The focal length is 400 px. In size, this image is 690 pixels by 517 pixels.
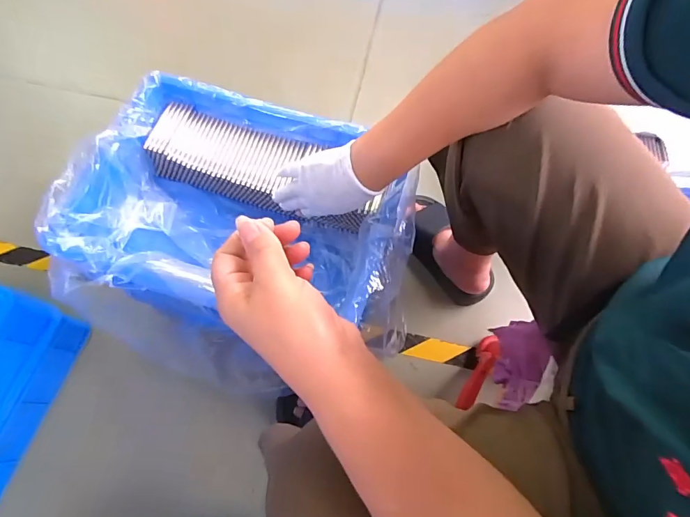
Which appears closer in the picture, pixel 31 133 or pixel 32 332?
pixel 32 332

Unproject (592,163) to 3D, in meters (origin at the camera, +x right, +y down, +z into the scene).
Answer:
(0.236, -0.090, 0.380)

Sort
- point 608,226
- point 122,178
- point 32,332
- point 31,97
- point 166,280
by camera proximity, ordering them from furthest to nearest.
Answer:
point 31,97 → point 32,332 → point 122,178 → point 166,280 → point 608,226

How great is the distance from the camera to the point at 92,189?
51.9cm

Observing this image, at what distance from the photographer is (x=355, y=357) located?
24.1 centimetres

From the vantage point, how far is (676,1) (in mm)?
222

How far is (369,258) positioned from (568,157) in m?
0.237

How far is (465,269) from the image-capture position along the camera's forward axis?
71.6 cm

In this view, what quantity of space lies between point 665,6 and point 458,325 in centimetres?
59.9

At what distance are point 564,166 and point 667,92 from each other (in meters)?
0.135

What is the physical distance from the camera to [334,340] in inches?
9.11

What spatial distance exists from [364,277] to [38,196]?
36.68 inches

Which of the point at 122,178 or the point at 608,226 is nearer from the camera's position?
the point at 608,226

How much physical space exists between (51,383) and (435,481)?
2.436ft

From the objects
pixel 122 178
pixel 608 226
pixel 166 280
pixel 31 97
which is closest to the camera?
pixel 608 226

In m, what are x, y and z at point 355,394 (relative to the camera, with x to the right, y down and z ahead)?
(0.006, 0.076, 0.223)

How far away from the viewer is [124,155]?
0.557 metres

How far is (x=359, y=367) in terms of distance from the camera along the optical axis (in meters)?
0.237

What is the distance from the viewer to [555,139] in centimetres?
38.4

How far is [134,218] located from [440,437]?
55.3cm

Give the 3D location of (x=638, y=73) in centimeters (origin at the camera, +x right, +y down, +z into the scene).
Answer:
(18.6, -11.8, 25.4)

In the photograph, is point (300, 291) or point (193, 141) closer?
point (300, 291)

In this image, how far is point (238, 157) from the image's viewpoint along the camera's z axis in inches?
23.59
